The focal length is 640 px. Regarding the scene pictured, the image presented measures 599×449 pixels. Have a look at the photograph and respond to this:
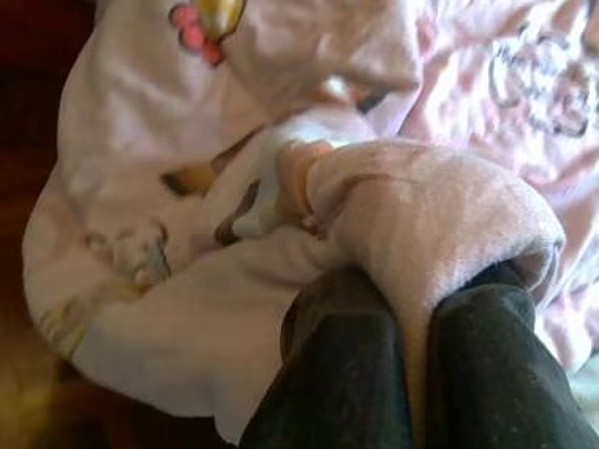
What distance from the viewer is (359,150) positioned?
8.2 centimetres

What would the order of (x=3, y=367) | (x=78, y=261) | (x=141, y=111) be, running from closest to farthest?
(x=78, y=261), (x=141, y=111), (x=3, y=367)

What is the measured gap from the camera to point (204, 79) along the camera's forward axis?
0.528m

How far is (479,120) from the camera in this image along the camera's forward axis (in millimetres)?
528

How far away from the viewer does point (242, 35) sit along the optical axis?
1.764 ft

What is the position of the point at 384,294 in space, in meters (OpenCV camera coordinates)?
(0.011, 0.009, 0.078)

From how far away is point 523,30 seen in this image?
0.591m

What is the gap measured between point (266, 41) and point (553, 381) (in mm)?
506

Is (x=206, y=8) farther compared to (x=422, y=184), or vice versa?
(x=206, y=8)

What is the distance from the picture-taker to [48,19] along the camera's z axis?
2.956 feet

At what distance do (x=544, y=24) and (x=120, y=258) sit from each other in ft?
1.495

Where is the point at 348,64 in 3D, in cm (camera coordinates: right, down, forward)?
(3.9, -12.6, 50.5)

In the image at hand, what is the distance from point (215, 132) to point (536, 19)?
0.332 meters

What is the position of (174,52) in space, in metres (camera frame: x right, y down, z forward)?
(-0.102, -0.140, 0.532)

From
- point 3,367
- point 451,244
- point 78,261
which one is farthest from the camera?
point 3,367

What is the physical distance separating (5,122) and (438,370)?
38.24 inches

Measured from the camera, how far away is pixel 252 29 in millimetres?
537

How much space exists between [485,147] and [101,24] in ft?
1.114

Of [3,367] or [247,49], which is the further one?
[3,367]

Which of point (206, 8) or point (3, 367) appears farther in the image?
point (3, 367)

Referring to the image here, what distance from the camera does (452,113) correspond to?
51.7 cm

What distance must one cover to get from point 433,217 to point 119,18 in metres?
0.527

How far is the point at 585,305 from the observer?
19.18 inches
